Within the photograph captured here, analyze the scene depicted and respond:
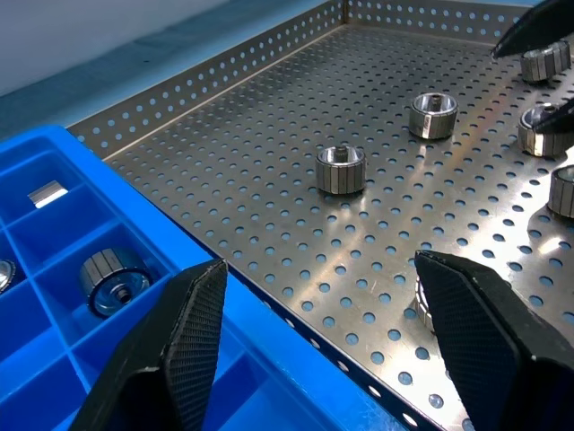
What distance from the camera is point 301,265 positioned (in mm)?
227

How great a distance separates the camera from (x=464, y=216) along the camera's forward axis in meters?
0.239

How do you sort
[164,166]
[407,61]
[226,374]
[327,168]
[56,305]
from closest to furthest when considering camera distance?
1. [226,374]
2. [56,305]
3. [327,168]
4. [164,166]
5. [407,61]

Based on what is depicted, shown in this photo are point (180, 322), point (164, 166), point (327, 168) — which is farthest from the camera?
point (164, 166)

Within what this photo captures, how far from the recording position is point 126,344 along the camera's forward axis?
0.220 feet

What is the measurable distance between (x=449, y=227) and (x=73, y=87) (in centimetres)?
48.5

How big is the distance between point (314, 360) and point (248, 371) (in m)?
0.042

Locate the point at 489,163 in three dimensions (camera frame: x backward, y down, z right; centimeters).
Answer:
(-27.2, -4.1, 15.5)

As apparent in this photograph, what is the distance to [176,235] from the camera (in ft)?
0.517

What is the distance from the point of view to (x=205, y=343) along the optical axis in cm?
8.4

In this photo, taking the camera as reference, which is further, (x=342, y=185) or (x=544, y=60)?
(x=544, y=60)

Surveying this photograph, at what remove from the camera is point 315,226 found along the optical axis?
25.1 cm

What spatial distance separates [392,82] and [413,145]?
11.4cm

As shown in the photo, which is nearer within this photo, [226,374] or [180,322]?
[180,322]

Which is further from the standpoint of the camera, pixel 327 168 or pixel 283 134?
pixel 283 134

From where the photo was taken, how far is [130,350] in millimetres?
65

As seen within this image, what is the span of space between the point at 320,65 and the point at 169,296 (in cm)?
41.2

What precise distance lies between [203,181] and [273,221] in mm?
85

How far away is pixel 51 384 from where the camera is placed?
144 mm

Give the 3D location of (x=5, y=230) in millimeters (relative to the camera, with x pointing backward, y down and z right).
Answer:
(-201, 8, -162)

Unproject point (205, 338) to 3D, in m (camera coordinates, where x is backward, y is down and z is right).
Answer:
(-0.084, 0.029, -0.020)

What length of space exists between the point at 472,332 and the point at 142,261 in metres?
0.170

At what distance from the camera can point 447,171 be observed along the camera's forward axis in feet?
0.896
